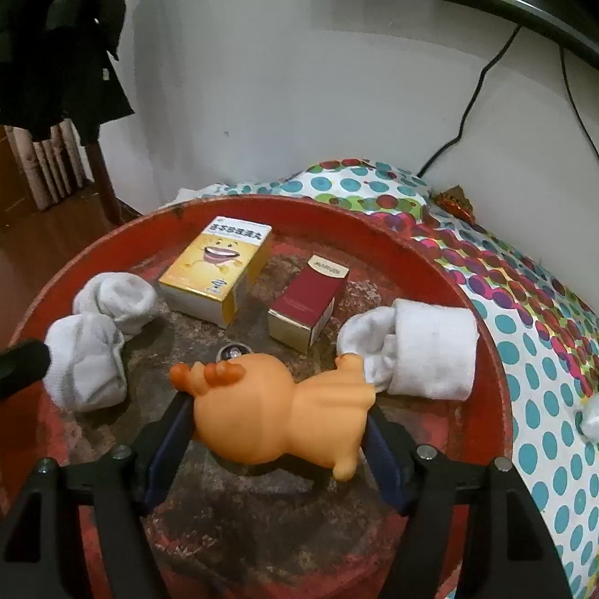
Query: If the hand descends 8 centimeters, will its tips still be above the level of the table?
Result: No
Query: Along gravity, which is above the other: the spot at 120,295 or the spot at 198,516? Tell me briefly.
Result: Of the spot at 120,295 and the spot at 198,516, the spot at 120,295 is higher.
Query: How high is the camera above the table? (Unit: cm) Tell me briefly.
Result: The lens's height over the table is 15.4 centimeters.
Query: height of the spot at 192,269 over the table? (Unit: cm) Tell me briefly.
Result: Measured up from the table, the spot at 192,269 is at 2.9 centimeters.
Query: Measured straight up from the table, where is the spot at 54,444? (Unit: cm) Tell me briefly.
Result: Measured up from the table, the spot at 54,444 is at 0.0 centimeters.
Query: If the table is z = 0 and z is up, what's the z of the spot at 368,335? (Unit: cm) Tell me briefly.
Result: Measured up from the table, the spot at 368,335 is at 2.7 centimeters.
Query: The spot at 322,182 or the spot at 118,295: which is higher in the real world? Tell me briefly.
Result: Of the spot at 322,182 and the spot at 118,295, the spot at 118,295 is higher.
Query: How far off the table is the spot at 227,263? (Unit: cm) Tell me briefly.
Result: Relative to the table, the height of the spot at 227,263 is 2.9 centimeters.
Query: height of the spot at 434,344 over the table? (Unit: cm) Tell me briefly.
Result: Measured up from the table, the spot at 434,344 is at 4.5 centimeters.
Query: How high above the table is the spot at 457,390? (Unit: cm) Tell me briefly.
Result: Measured up from the table, the spot at 457,390 is at 3.1 centimeters.
